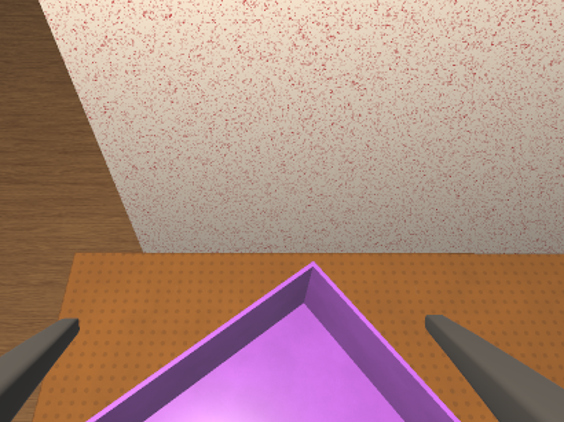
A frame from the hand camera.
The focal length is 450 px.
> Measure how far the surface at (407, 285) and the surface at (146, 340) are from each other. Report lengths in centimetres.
27cm
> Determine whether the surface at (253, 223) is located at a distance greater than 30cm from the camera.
yes
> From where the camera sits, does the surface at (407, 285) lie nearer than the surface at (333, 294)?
no
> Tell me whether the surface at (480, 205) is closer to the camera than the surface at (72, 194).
yes
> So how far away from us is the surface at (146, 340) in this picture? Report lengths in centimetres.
43cm
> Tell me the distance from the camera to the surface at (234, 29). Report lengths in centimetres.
45cm
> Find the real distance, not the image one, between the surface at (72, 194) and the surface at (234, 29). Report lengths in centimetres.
131cm
